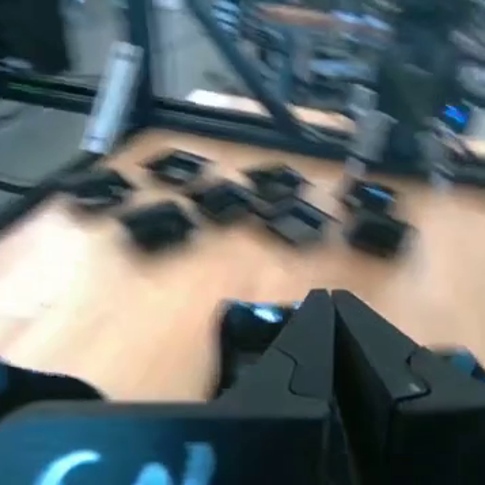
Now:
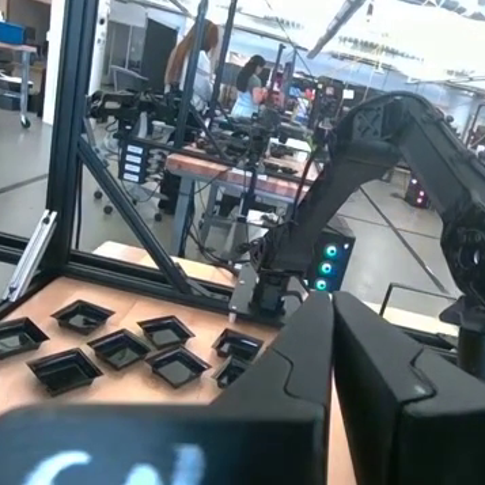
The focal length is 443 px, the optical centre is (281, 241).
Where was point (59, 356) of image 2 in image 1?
[153, 210]
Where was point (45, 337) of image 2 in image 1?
[135, 188]
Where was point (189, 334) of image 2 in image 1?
[308, 186]
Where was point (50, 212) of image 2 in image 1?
[131, 48]
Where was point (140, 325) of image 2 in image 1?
[248, 176]
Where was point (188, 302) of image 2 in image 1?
[304, 150]
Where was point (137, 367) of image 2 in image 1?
[247, 221]
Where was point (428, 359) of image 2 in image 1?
on the gripper
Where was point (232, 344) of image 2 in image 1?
[361, 195]
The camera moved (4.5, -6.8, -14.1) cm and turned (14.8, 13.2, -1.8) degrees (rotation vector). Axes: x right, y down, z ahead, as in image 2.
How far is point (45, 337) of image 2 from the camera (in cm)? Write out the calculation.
In image 1: (135, 188)
Lens distortion: small
Without the rotation = (135, 188) rotated by (-14.8, -13.2, 1.8) degrees = (10, 297)
Disparity in y = 297 - 337 = -40 px
Pixels from centre = 297 - 241 = 56 px
Depth = (focal length * move down - pixels from centre * move ahead) / disparity = (443 * (-6.8) - 56 * (-14.1)) / (-40) = (-3012.4 - (-789.6)) / (-40) = -2222.8 / (-40) = 55.6 cm
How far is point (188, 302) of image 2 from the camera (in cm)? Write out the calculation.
In image 1: (304, 150)
Lens distortion: small
Without the rotation = (304, 150) rotated by (-14.8, -13.2, 1.8) degrees = (202, 265)
Disparity in y = 265 - 302 = -37 px
Pixels from centre = 265 - 241 = 24 px
Depth = (focal length * move down - pixels from centre * move ahead) / disparity = (443 * (-6.8) - 24 * (-14.1)) / (-37) = (-3012.4 - (-338.4)) / (-37) = -2674 / (-37) = 72.3 cm
